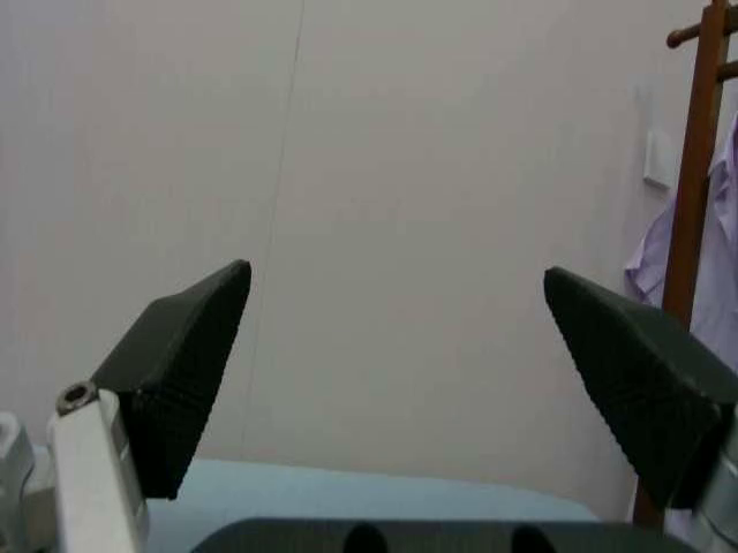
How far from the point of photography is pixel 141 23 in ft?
1.663

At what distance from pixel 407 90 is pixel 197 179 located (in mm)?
352

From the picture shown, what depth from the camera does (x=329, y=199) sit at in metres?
0.599

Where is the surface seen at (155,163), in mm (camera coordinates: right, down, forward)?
(-300, -122, 526)

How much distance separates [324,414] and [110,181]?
1.366 ft

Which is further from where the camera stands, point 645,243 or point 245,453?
point 645,243

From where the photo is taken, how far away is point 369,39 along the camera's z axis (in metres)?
0.609

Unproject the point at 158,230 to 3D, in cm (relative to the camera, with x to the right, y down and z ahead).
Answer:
(-29.8, -5.0, 53.2)

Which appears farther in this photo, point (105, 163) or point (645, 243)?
point (645, 243)

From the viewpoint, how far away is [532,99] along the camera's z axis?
0.711m

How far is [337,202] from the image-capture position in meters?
0.603

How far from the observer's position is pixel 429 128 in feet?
2.109

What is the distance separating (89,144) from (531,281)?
29.44 inches

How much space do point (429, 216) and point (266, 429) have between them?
1.242 ft

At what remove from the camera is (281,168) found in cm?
57.3

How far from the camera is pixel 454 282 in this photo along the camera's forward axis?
662mm

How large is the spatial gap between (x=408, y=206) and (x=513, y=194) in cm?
21.4

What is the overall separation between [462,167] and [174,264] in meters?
0.484

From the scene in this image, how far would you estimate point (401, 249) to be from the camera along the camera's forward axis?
635mm

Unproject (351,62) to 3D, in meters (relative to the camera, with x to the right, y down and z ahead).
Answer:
(-0.024, -0.260, 0.600)
